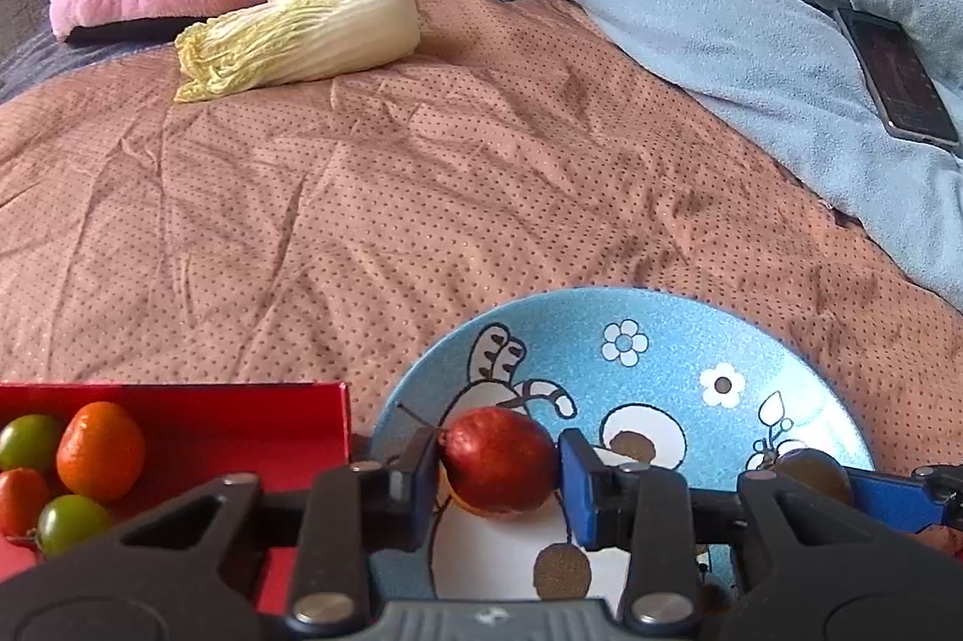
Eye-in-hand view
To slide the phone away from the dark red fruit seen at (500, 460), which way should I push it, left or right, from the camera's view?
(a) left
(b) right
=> (b) right
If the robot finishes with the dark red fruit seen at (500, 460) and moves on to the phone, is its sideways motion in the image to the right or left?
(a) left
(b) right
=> (b) right
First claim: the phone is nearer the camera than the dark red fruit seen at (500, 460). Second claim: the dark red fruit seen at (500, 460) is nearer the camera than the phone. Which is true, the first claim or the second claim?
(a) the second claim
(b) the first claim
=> (a) the second claim
